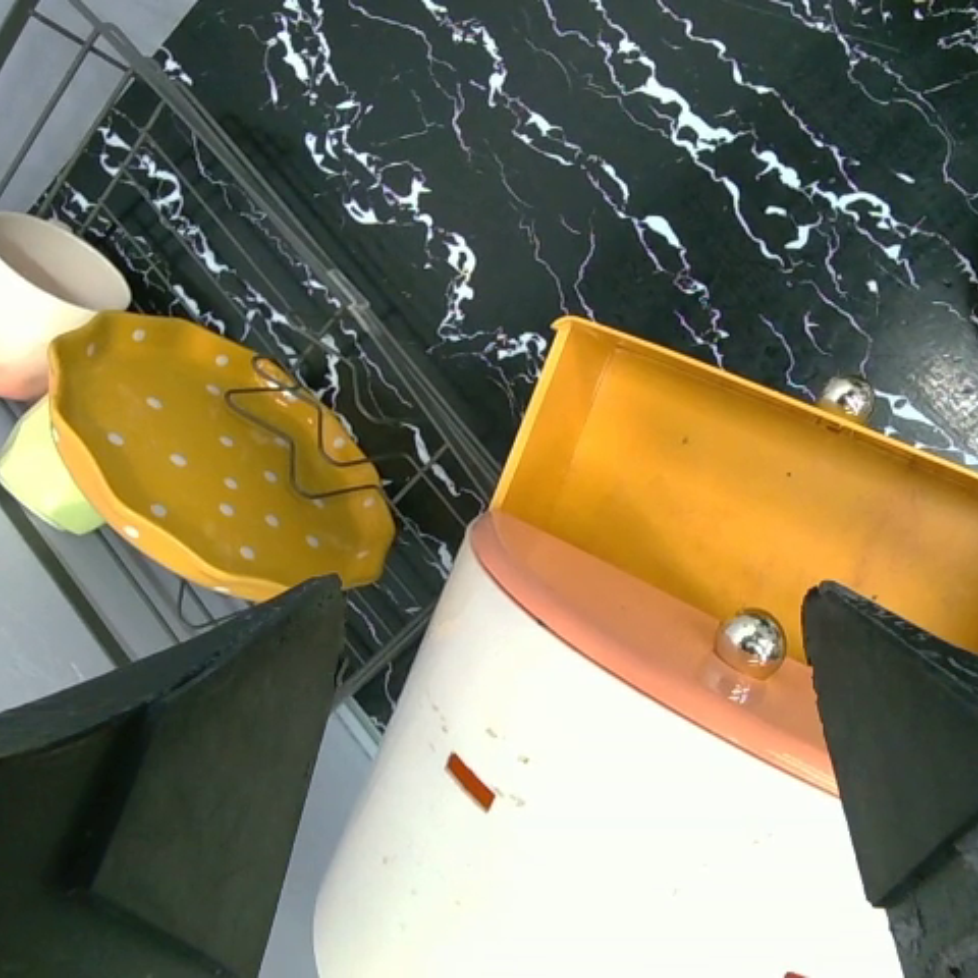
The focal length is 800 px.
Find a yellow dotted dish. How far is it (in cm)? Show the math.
Location: (192, 477)
Edges: (61, 337), (361, 584)
Apparent size = sqrt((361 - 61)**2 + (584 - 337)**2) = 389 px
Actual size ~ 18.5 cm
Distance = focal length * actual size / apparent size = 800 * 18.5 / 389 = 38.0 cm
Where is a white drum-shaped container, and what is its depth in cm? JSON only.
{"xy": [589, 805], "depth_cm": 22.4}
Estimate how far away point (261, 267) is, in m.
0.525
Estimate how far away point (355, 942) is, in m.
0.267
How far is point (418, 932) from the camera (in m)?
0.250
